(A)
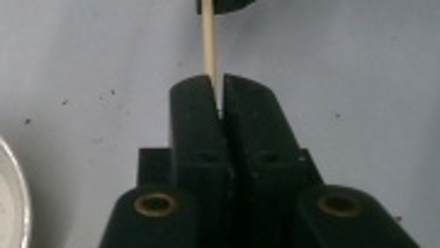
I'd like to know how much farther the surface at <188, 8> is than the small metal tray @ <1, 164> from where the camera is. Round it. 2 cm
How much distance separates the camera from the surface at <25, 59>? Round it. 15 cm
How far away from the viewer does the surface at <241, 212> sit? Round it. 8 cm
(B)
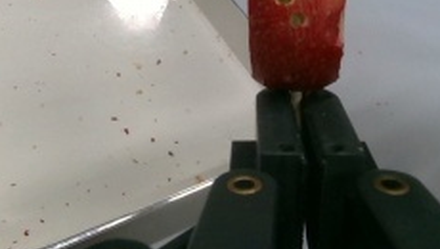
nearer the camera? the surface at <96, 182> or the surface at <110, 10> the surface at <96, 182>
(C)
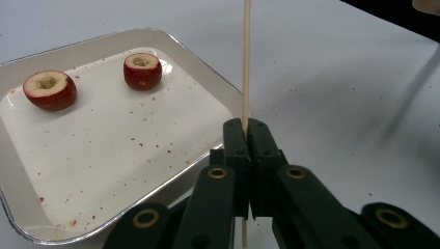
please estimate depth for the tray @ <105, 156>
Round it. 14 cm
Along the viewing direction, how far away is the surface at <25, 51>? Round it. 20 cm
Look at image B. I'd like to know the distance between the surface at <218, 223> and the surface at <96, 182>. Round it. 10 cm
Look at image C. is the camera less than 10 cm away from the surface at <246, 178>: yes
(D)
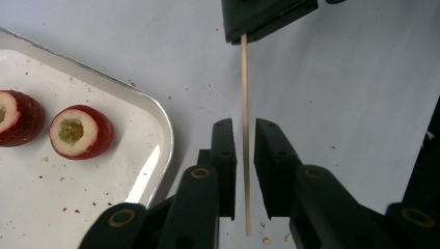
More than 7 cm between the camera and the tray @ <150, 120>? yes
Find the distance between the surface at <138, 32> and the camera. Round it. 15 cm
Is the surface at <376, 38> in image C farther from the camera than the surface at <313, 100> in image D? yes
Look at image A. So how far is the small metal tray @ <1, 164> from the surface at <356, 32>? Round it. 11 cm
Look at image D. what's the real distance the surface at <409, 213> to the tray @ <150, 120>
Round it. 13 cm
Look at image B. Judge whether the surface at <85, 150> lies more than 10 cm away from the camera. yes
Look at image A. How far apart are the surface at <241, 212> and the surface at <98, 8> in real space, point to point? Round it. 10 cm
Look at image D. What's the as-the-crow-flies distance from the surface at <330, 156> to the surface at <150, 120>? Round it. 11 cm
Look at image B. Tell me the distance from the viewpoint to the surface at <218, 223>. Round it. 6 cm
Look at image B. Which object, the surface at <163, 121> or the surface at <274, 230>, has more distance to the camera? the surface at <163, 121>
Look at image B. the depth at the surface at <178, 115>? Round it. 18 cm
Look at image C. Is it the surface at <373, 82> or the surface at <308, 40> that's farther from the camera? the surface at <308, 40>
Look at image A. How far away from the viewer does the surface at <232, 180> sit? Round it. 8 cm
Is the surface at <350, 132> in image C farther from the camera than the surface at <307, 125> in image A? yes
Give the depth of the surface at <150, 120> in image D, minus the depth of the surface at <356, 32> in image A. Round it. -2 cm
